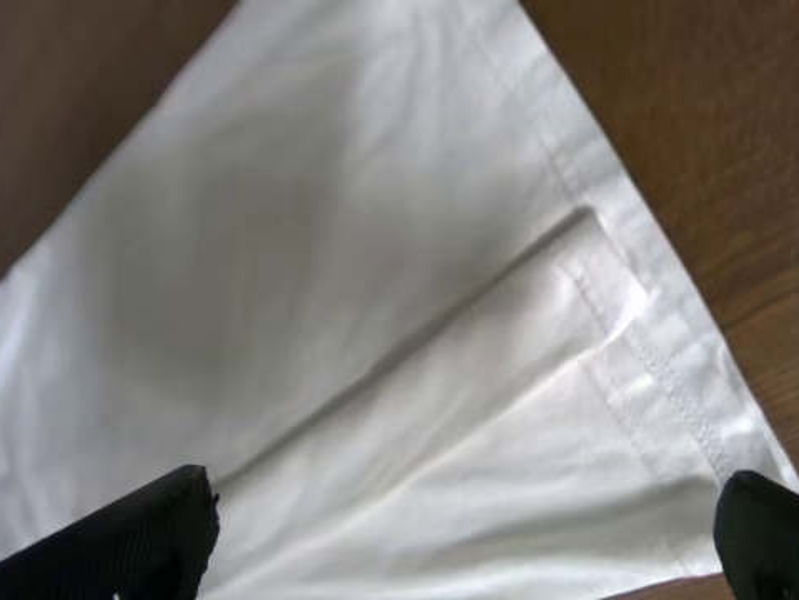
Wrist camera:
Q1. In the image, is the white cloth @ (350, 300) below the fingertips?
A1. no

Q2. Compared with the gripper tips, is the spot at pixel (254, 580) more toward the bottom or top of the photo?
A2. bottom

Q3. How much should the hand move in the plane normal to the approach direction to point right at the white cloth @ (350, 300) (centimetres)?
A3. left by 5cm and down by 3cm

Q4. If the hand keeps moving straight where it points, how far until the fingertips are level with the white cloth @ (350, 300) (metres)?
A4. 0.15m

